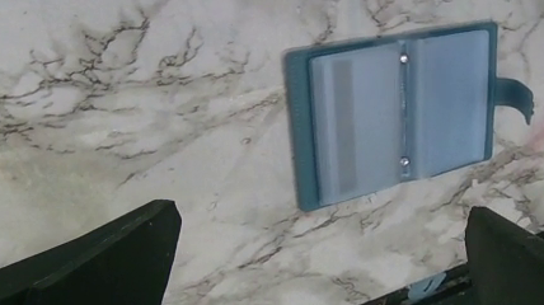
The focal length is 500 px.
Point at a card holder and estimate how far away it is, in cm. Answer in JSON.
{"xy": [392, 111], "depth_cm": 31.8}
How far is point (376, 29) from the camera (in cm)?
31.0
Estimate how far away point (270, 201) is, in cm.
31.4
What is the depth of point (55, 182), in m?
0.252
